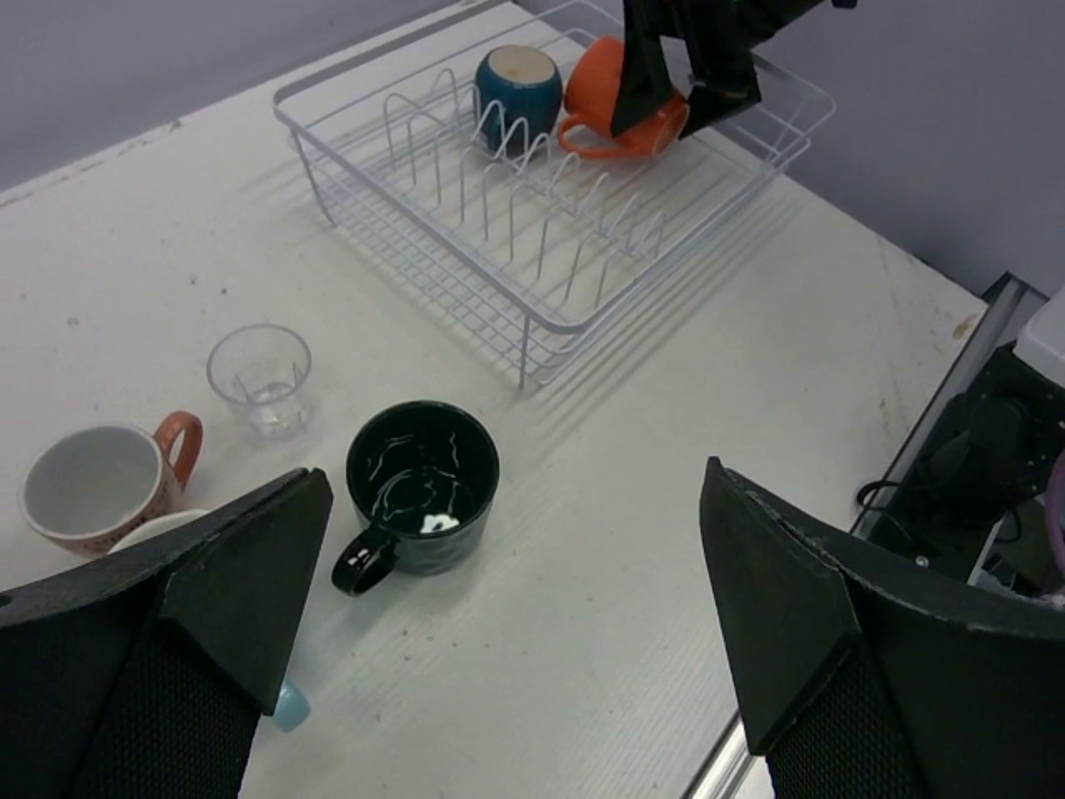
<question>Which side of the photo, top or bottom, should a crop start from so that the salmon-pink mug at 105,478 disappears before the orange mug at 593,87? Answer in JSON.</question>
<answer>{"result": "bottom"}</answer>
<question>Would the camera flash's light be stronger by the time it reached the dark blue mug at 516,75 than at the salmon-pink mug at 105,478? Answer in JSON.</question>
<answer>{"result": "no"}</answer>
<question>A gripper starting at the camera moves straight at a fixed speed. Which of the salmon-pink mug at 105,478 or the orange mug at 593,87 takes less time to reach? Answer in JSON.</question>
<answer>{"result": "the salmon-pink mug"}</answer>
<question>If you crop this photo a little at a time from the bottom edge, which of the dark blue mug at 516,75 or the salmon-pink mug at 105,478 gets cut off first? Answer in JSON.</question>
<answer>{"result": "the salmon-pink mug"}</answer>
<question>Scanning the image from left to right, is the dark blue mug at 516,75 passed before the salmon-pink mug at 105,478? Answer in JSON.</question>
<answer>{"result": "no"}</answer>
